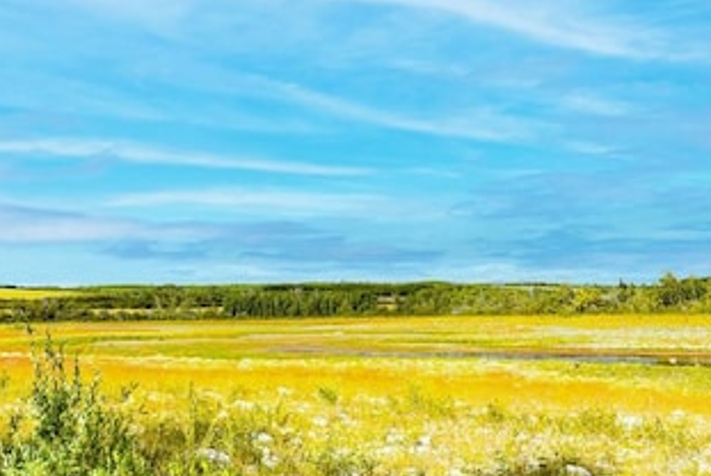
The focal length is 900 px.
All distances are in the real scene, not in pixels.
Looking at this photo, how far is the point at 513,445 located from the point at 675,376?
27215 millimetres

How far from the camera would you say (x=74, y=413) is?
1076 cm

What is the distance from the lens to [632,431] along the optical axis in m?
20.6

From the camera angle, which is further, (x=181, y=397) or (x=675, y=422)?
(x=181, y=397)

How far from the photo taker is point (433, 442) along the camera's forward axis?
61.9 ft

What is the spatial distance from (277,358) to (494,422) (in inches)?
1513

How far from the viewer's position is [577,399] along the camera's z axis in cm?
2829

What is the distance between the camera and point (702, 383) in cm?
3900

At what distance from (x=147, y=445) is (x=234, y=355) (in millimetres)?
49763

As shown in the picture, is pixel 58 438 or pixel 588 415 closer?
pixel 58 438

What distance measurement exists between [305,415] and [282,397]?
5.64 metres

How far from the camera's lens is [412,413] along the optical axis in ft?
79.5

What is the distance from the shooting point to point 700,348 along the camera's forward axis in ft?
235

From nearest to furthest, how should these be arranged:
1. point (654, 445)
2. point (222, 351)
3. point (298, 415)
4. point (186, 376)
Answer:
point (654, 445)
point (298, 415)
point (186, 376)
point (222, 351)

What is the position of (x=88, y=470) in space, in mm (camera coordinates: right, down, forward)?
(-2677, 2386, 9568)

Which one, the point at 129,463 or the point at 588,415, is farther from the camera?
the point at 588,415

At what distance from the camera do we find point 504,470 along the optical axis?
1585cm

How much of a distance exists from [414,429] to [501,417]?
316 centimetres

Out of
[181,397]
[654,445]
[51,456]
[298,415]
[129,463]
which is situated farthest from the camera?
[181,397]

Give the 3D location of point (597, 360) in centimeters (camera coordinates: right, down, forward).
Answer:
(1635, 830, 5869)

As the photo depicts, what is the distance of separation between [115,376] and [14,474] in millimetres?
28724

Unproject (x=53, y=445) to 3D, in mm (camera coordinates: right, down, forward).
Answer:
(-3082, 2177, 9842)

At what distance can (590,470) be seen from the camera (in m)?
15.9
